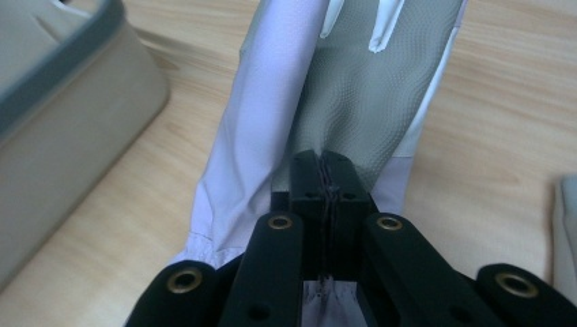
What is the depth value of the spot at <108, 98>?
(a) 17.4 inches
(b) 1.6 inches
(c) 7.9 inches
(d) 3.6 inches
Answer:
(c)
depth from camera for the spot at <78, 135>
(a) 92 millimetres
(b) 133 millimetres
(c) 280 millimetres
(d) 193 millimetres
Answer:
(d)
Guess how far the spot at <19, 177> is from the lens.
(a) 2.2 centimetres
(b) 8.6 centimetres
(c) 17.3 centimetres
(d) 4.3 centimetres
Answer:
(c)
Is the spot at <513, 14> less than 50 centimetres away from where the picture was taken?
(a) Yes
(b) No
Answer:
(a)
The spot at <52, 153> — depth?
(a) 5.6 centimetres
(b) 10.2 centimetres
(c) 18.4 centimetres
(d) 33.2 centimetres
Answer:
(c)
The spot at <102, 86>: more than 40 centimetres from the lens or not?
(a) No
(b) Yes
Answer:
(a)
